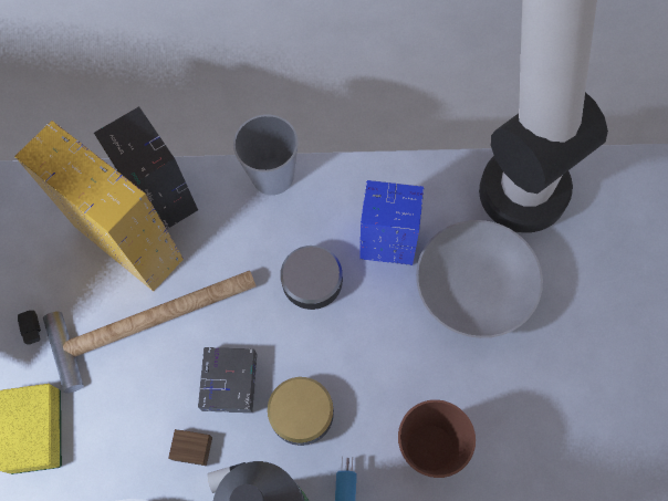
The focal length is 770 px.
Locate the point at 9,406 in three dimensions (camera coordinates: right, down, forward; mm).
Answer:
(-420, 202, 989)

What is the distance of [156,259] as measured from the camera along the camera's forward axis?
1.03 m

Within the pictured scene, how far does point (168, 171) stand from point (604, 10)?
2.126ft

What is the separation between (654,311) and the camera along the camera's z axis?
1056mm

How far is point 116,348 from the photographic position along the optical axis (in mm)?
1056

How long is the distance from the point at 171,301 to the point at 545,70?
0.56 m

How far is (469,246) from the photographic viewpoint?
3.564ft

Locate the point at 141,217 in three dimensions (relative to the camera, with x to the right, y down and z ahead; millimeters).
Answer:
(-232, -40, 929)

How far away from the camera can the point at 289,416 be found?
0.98m

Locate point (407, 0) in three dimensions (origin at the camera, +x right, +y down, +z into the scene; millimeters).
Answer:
(101, -344, 1082)

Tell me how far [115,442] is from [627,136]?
1.04 metres

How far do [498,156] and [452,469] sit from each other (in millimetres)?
397

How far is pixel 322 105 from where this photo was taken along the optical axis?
52.12 inches

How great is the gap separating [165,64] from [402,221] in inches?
19.21

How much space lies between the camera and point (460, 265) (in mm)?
1083

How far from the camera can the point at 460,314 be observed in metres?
1.06

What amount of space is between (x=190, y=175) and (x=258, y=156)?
4.17 inches

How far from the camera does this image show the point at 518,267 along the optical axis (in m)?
1.07
